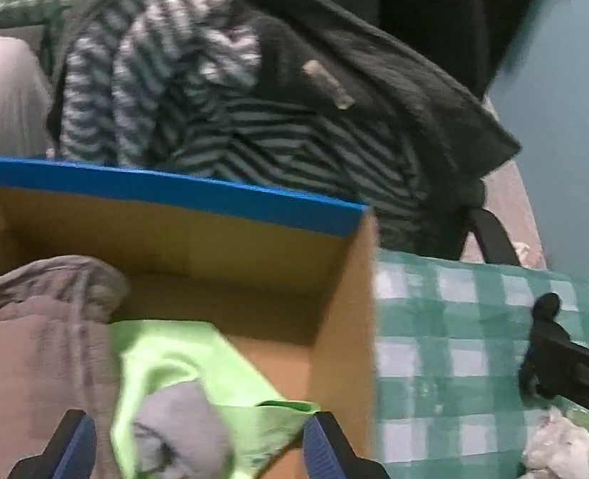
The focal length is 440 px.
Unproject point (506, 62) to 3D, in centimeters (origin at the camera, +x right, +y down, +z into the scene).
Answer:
(55.0, -45.2, 94.8)

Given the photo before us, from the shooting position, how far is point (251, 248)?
0.26m

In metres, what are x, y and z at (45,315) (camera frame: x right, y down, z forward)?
(-0.138, 0.040, 0.212)

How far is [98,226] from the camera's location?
247 mm

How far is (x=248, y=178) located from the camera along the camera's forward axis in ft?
1.63

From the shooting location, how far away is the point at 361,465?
0.09 m

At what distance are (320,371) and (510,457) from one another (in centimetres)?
18.2

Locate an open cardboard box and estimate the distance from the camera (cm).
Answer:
(333, 337), 24.3 cm

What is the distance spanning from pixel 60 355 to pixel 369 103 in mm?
368

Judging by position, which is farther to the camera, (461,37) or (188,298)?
(461,37)

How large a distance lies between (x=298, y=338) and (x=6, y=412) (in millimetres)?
192

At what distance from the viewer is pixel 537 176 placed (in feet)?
2.75

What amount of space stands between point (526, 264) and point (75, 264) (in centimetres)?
81.1

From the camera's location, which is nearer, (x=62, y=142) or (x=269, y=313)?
(x=269, y=313)

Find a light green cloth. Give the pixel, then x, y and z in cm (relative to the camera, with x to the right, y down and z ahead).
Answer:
[172,367], at (-7.6, 8.1, 25.9)

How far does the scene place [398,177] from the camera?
519mm

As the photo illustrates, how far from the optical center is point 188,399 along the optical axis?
0.22m

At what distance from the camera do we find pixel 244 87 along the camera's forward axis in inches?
14.80

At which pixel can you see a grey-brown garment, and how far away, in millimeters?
(35, 381), 193 millimeters

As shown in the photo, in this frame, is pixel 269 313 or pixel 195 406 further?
pixel 269 313

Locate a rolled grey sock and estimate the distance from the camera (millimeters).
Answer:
(194, 439), 208 millimeters
